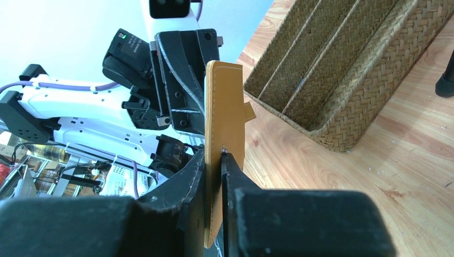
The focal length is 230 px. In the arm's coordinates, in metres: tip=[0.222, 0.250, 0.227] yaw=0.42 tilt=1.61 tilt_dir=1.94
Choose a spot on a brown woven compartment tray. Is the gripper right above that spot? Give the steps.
Brown woven compartment tray: at (332, 81)
Spot straight below the gripper: (375, 228)
Error right in the picture ~ 0.037 m (measured parallel to the ground, though from here the point appears left of the landing spot)
Error up in the picture ~ 0.201 m
Picture right, in the arm's axes = (cos(yaw), sin(yaw)) = (cos(0.42), sin(0.42)) = (0.913, 0.408)
Picture up, in the arm's axes = (-sin(yaw), cos(yaw)) = (-0.408, 0.913)
Move = error right * picture right + error up * picture up = 0.037 * (0.913, 0.408) + 0.201 * (-0.408, 0.913) = (-0.048, 0.199) m
New position = tip + move = (0.222, 0.250) + (-0.048, 0.199) = (0.174, 0.449) m
Length of the move = sqrt((-0.048)**2 + 0.199**2) = 0.205 m
Lined up (within 0.02 m)? 0.205 >= 0.02, so no
